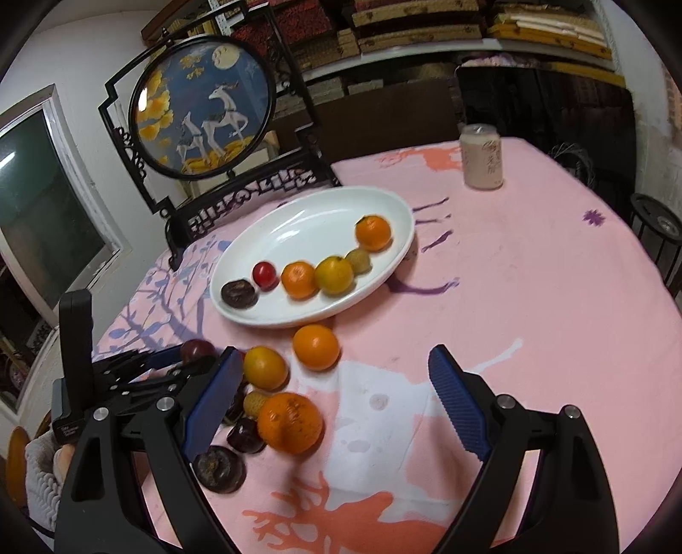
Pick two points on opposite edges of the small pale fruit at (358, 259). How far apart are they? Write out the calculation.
Real size ≈ 2.6 cm
Edge pixels: (353, 250), (367, 272)
Apparent size = √((367 - 353)² + (272 - 250)²) = 26 px
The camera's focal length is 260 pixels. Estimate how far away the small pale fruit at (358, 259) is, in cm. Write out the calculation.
Distance from the camera = focal length · real size / apparent size = 260 · 2.6 / 26 = 26.0 cm
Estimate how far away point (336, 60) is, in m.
0.826
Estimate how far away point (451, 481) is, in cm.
11.1
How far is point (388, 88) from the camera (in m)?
0.870
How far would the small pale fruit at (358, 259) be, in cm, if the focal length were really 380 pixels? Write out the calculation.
Distance from the camera = focal length · real size / apparent size = 380 · 2.6 / 26 = 38.0 cm
